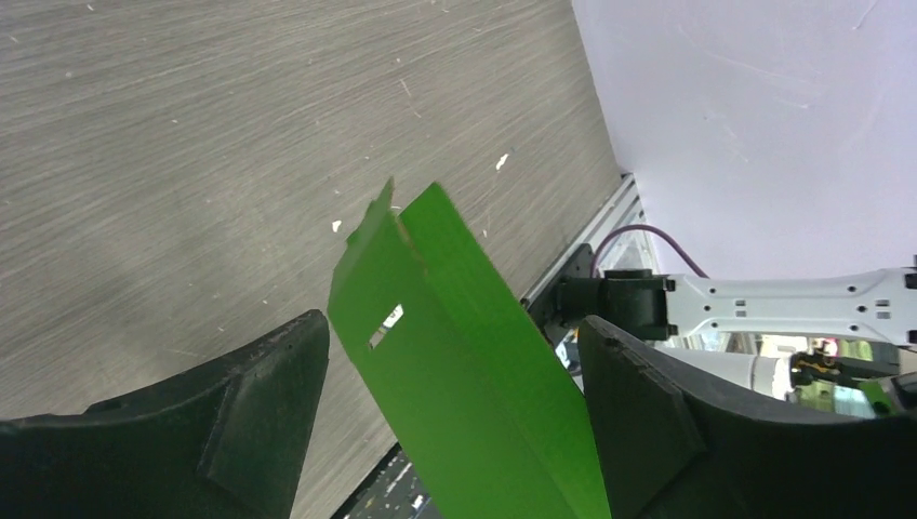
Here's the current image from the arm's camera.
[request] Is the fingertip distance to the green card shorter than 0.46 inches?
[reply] No.
